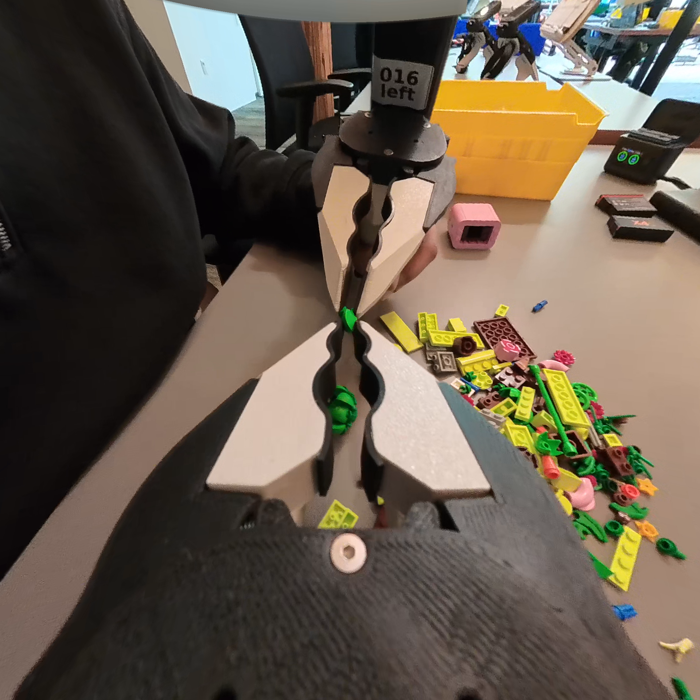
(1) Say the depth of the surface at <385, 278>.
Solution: Approximately 158 mm
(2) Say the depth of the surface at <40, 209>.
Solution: Approximately 169 mm
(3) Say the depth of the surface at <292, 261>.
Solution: Approximately 341 mm
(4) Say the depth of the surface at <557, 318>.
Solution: Approximately 272 mm
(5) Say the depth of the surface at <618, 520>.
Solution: Approximately 163 mm
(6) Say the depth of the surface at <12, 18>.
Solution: Approximately 167 mm
